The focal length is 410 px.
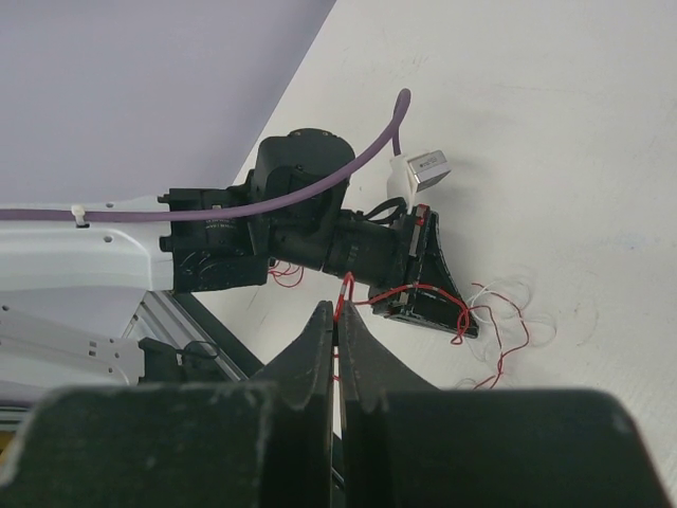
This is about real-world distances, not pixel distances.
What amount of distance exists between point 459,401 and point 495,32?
59.9cm

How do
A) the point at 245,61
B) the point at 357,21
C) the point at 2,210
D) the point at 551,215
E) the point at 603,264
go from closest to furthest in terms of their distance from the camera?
the point at 2,210, the point at 603,264, the point at 551,215, the point at 357,21, the point at 245,61

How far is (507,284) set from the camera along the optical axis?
1.316 feet

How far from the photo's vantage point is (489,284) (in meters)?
0.41

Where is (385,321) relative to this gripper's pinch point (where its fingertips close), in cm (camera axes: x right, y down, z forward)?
(5.3, 5.2, 31.7)

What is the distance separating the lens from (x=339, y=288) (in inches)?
20.56

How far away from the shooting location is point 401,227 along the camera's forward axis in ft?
1.19

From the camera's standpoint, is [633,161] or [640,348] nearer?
[640,348]

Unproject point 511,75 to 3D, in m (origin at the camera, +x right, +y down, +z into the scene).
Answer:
(0.201, -0.216, 0.480)

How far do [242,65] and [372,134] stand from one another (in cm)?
34.5

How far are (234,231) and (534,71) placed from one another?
1.263 ft

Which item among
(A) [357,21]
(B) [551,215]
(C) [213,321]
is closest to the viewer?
(B) [551,215]

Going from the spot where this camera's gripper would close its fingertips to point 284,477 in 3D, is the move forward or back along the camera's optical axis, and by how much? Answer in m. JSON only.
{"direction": "back", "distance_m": 0.106}

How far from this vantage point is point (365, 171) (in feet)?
1.86

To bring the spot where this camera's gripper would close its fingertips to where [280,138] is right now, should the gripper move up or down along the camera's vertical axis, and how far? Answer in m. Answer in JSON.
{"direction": "up", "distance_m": 0.107}

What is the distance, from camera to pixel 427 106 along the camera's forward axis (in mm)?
540

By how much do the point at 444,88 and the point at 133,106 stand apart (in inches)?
19.37

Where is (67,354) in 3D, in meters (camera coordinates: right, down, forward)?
(-0.268, 0.093, 0.401)

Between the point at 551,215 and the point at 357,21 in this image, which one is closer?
the point at 551,215

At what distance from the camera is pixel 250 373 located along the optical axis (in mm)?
565

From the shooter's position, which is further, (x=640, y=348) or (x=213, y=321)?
(x=213, y=321)

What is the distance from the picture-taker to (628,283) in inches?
13.46

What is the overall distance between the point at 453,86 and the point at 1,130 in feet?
2.03

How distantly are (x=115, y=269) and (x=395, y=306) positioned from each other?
229 millimetres

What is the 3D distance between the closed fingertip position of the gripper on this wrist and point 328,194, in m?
0.18

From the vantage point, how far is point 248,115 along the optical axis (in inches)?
31.82

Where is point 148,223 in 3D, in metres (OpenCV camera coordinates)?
(-0.144, -0.027, 0.310)
